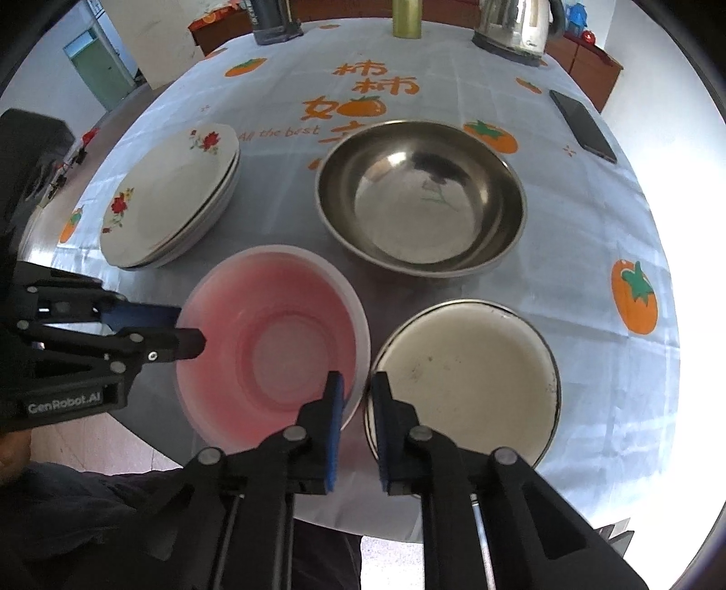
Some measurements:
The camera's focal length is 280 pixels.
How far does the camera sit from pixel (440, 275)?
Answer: 12.8 cm
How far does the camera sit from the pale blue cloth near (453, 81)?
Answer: 27.2 cm
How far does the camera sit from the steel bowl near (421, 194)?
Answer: 18.7 cm
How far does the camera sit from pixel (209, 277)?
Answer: 14.2 cm
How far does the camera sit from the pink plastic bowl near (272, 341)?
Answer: 18.2 cm
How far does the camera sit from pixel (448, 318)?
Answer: 13.7 cm
